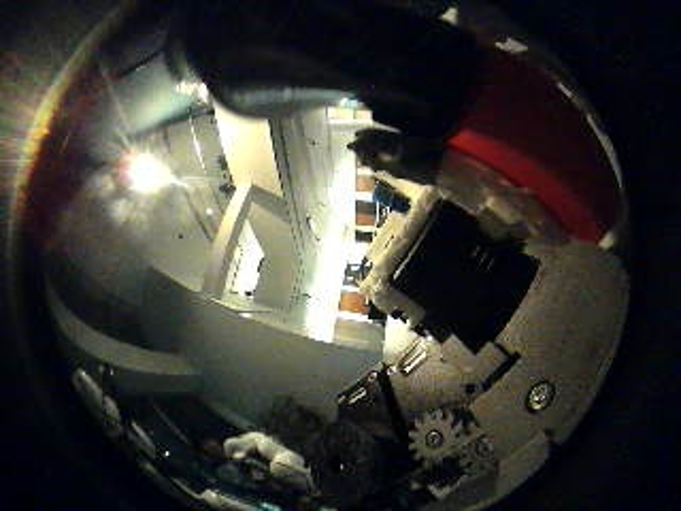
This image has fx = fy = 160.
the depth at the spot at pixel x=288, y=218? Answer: About 3839 millimetres
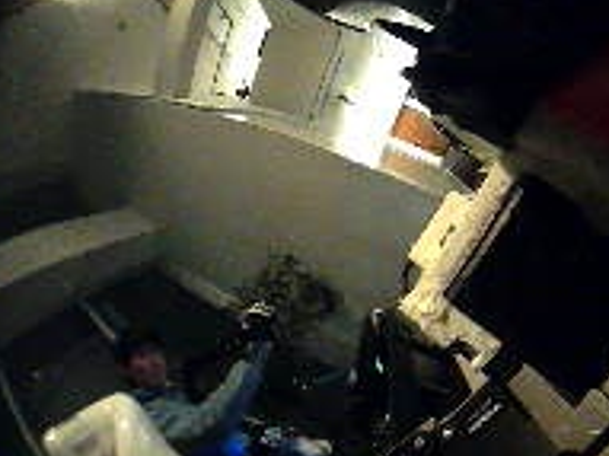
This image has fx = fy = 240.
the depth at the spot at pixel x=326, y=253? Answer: About 1985 millimetres
